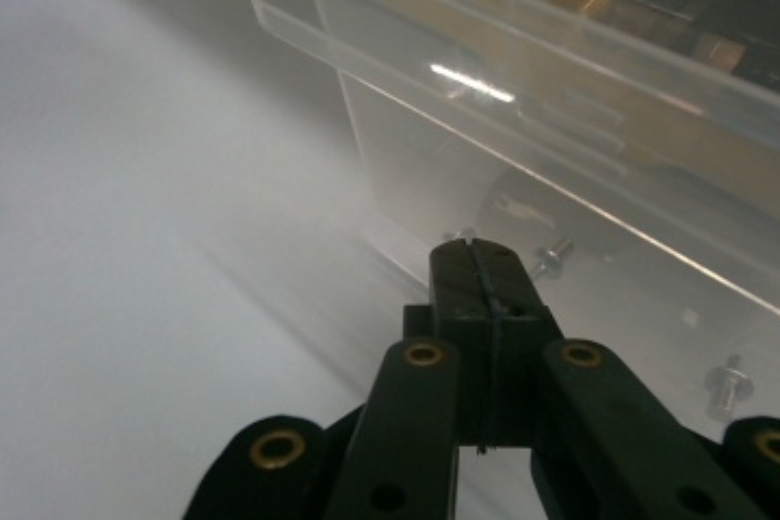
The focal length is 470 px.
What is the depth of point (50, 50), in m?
0.221
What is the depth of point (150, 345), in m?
0.144
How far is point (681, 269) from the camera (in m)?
0.150
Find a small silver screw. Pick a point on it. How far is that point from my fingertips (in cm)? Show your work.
Where the fingertips would meet: at (463, 287), depth ≈ 11.2 cm
Small silver screw: at (729, 384), depth ≈ 13.2 cm
Forward = object depth - fingertip depth = 13.2 - 11.2 = 2.0 cm
Right of the fingertips ≈ 7.6 cm
Down from the fingertips ≈ 2.9 cm
Total distance = sqrt(forward^2 + right^2 + down^2) = sqrt(2.0^2 + 7.6^2 + 2.9^2) = 8.4 cm
